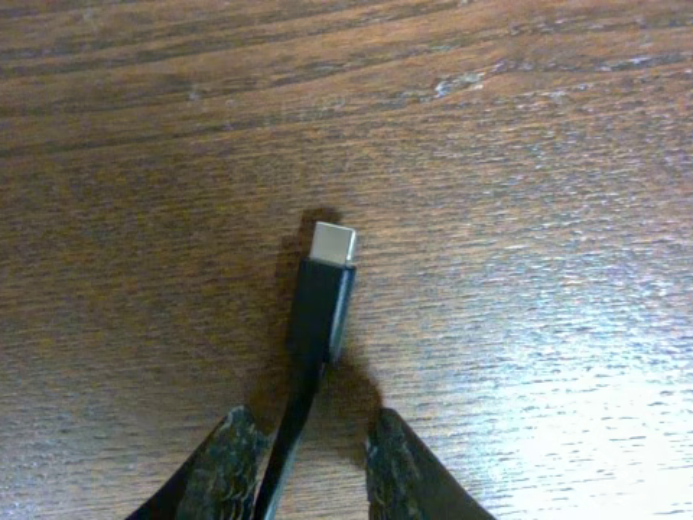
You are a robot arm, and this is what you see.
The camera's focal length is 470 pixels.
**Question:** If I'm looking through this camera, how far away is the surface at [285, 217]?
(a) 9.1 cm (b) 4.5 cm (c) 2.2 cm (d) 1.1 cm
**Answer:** (a) 9.1 cm

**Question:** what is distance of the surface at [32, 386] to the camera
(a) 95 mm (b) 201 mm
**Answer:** (a) 95 mm

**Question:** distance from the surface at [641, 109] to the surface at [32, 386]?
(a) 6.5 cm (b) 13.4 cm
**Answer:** (b) 13.4 cm

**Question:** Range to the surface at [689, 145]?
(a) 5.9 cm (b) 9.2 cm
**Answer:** (b) 9.2 cm

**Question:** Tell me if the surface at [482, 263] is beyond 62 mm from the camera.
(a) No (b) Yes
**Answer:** (b) Yes

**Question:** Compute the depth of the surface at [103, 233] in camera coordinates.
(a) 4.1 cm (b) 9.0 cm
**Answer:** (b) 9.0 cm

